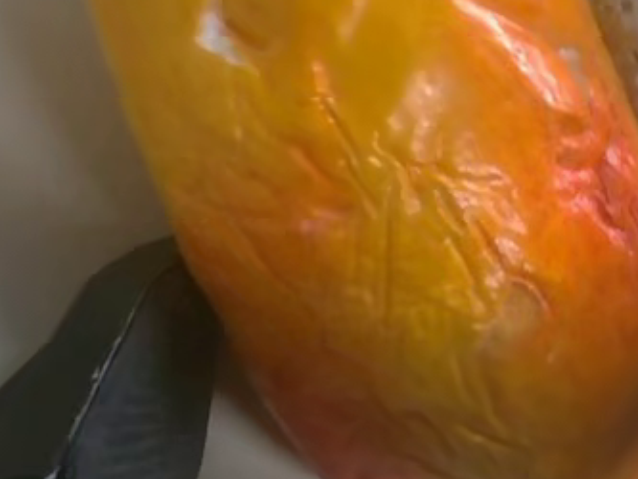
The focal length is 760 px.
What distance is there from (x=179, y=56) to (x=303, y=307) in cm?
2.4

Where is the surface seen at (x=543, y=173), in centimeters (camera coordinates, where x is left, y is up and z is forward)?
(-2.0, 0.6, 6.6)

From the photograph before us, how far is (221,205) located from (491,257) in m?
0.023

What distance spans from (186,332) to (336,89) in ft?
0.097

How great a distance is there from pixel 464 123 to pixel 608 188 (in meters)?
0.018

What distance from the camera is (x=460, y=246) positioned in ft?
0.207

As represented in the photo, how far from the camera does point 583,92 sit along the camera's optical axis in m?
0.069

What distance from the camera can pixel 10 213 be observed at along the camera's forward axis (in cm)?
9.1

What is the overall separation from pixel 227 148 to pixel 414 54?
0.69 inches

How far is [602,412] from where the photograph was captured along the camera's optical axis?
7.1 cm

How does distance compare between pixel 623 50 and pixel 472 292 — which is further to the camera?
pixel 623 50

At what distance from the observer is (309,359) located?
69 millimetres

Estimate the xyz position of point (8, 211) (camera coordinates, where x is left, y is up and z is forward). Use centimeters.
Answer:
(3.6, 0.3, 9.1)

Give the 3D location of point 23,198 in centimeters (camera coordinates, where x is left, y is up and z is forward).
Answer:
(3.4, 0.5, 9.3)

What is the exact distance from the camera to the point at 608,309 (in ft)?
0.229

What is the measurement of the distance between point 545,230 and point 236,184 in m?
0.027

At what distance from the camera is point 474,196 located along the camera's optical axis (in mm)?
63

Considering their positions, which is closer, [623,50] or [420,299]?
[420,299]

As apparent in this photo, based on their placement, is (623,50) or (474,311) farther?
(623,50)

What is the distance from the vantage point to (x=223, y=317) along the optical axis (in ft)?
0.242

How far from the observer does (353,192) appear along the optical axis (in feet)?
0.205
